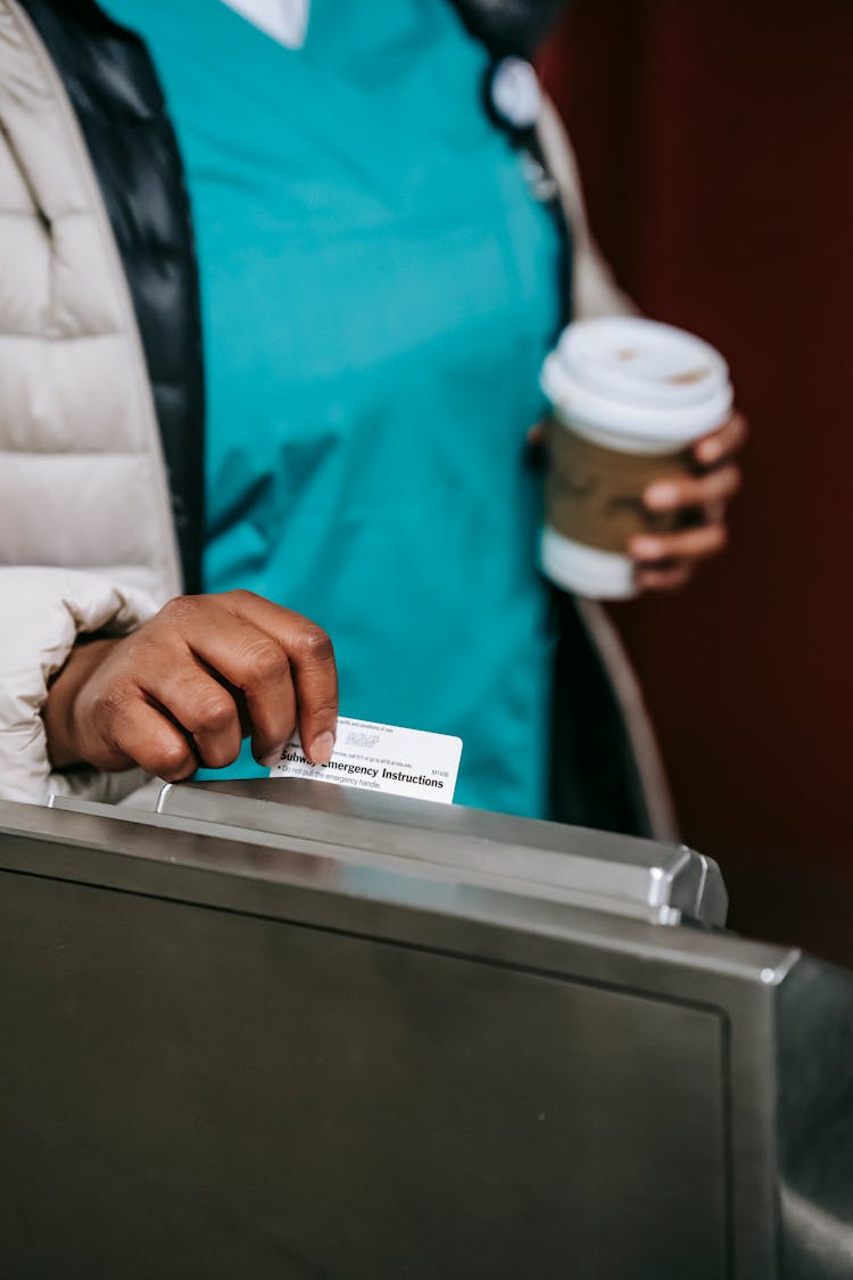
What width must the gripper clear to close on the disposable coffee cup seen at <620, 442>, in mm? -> 80 millimetres
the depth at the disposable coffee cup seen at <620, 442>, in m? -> 1.007 metres
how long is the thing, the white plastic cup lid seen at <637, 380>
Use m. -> 0.100 metres
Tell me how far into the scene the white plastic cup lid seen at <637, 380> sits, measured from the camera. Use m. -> 1.005 metres
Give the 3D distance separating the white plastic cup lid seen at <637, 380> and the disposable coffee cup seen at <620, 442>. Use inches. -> 1.3 inches
